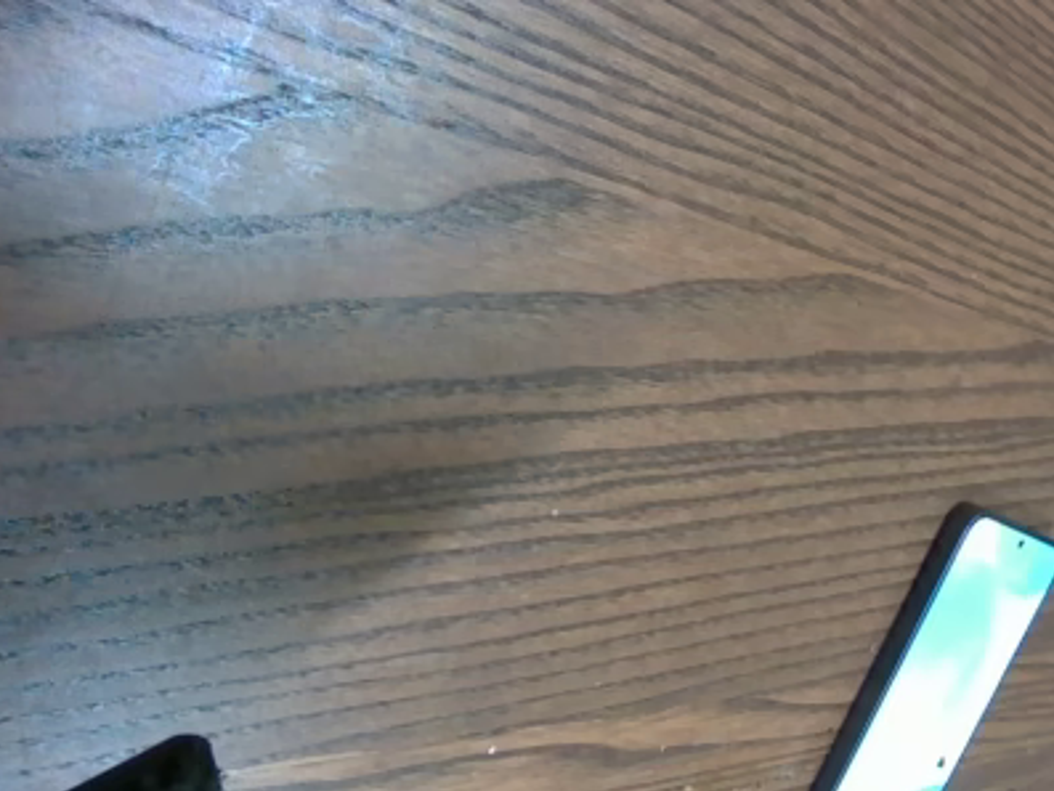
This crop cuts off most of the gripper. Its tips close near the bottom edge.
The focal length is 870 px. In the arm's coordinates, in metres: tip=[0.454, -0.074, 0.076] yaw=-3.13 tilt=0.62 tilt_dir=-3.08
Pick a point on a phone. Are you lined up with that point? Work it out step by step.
Phone: at (991, 566)
Spot straight below the gripper: (376, 509)
Gap right in the picture ≈ 0.193 m
Gap up in the picture ≈ -0.071 m
Picture right, in the arm's axes = (cos(yaw), sin(yaw)) = (cos(-3.13), sin(-3.13)) = (-1.000, -0.012)
Picture up, in the arm's axes = (-sin(yaw), cos(yaw)) = (0.012, -1.000)
Move = gap right · picture right + gap up · picture up = 0.193 · (-1.000, -0.012) + (-0.071) · (0.012, -1.000) = (-0.194, 0.069) m
New position = tip + move = (0.454, -0.074) + (-0.194, 0.069) = (0.260, -0.005) m
Length of the move = √((-0.194)² + 0.069²) = 0.206 m
Lined up (within 0.02 m)? 0.206 ≥ 0.02, so no
